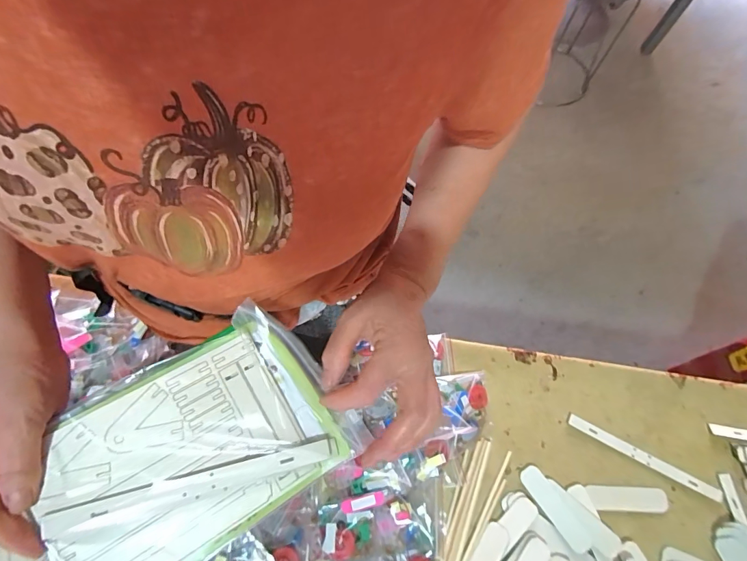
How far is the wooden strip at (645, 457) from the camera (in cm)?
48.4
